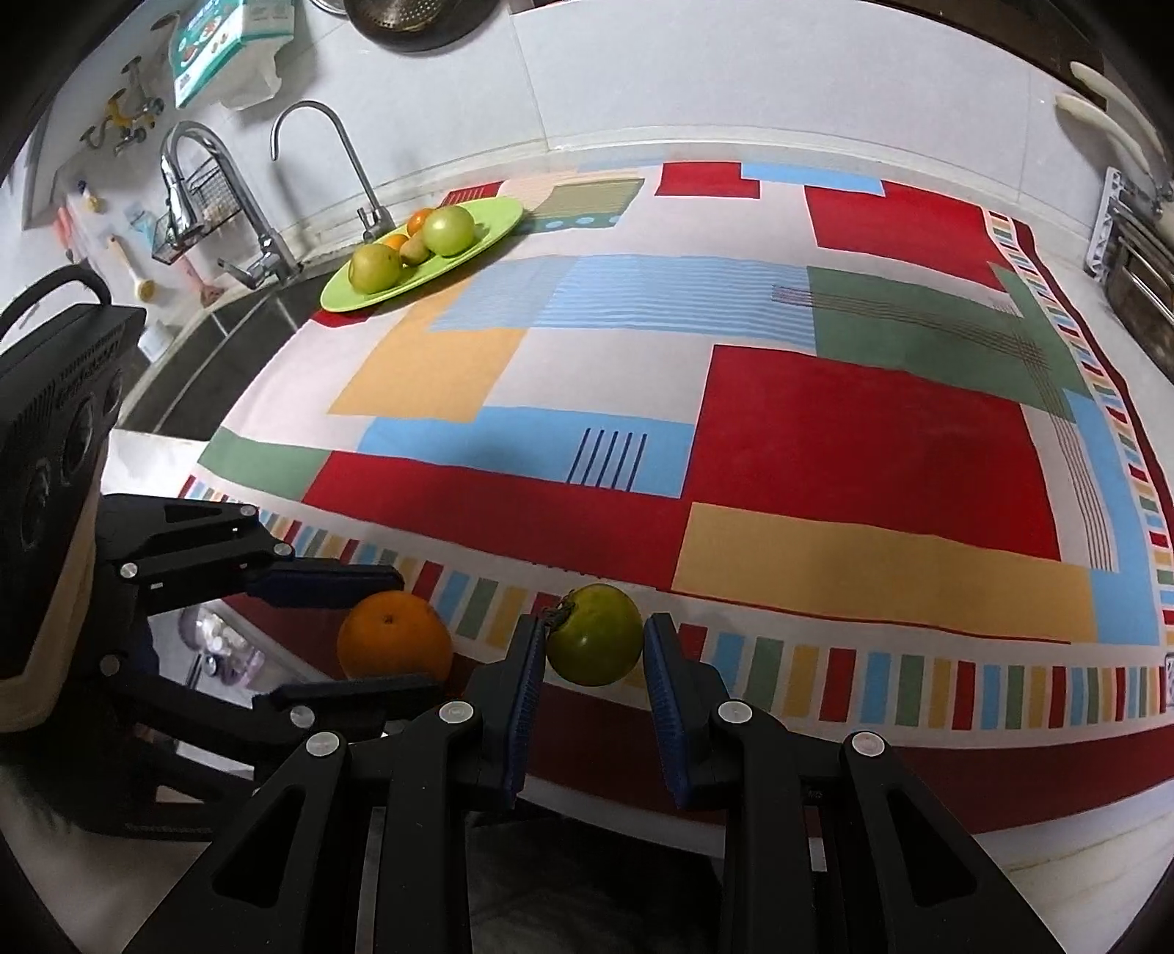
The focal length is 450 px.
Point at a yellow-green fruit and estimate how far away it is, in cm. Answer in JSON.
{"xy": [596, 637], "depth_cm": 11.5}
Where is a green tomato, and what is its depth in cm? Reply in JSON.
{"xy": [450, 233], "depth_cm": 33.4}
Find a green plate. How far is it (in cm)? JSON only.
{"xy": [495, 216], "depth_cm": 38.2}
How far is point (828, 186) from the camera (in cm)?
33.2
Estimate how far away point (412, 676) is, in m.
0.123
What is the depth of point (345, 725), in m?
0.102
